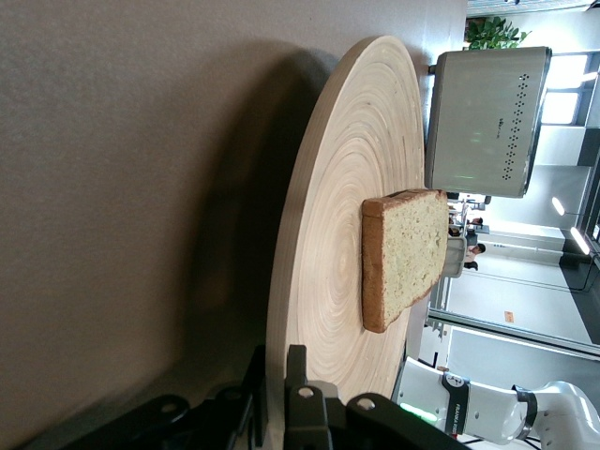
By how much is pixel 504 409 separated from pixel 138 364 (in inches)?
32.48

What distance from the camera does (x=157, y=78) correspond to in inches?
4.61

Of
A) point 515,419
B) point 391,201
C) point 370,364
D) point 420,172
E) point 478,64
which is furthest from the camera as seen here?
point 515,419

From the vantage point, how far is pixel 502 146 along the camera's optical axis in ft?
1.947

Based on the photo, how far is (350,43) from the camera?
0.270 metres

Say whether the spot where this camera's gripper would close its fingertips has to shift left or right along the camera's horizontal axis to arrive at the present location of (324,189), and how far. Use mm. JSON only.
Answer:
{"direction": "right", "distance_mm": 23}

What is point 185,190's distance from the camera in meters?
0.134

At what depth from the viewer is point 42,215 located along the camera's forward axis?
0.091 metres

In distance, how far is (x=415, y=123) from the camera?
0.305 m

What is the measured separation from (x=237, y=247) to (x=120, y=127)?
0.251 ft

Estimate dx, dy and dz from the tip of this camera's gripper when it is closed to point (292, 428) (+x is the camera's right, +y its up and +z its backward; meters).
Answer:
(0.008, 0.011, 0.071)

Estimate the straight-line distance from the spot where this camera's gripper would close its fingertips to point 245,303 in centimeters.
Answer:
3.6

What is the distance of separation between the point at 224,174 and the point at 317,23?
126 millimetres

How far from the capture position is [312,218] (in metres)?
0.195

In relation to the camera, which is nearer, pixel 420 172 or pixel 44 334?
pixel 44 334

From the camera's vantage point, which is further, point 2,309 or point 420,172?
point 420,172

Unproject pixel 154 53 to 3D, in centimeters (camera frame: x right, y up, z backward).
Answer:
(-4.7, 5.6, -11.5)

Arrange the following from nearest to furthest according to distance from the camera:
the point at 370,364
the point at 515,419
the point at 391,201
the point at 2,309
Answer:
the point at 2,309, the point at 391,201, the point at 370,364, the point at 515,419

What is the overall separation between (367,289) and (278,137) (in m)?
0.137

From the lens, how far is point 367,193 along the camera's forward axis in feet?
0.871

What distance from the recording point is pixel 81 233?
3.96 inches

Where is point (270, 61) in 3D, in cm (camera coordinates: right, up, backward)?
(-1.6, 8.1, -17.6)

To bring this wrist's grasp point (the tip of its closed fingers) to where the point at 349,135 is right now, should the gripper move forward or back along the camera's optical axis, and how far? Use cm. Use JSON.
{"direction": "forward", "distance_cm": 6.3}

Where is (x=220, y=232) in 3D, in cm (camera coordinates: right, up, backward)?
(-3.5, -0.2, -15.5)

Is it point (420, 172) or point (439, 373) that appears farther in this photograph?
point (439, 373)

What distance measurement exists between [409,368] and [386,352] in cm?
55.1

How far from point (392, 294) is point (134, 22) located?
0.789ft
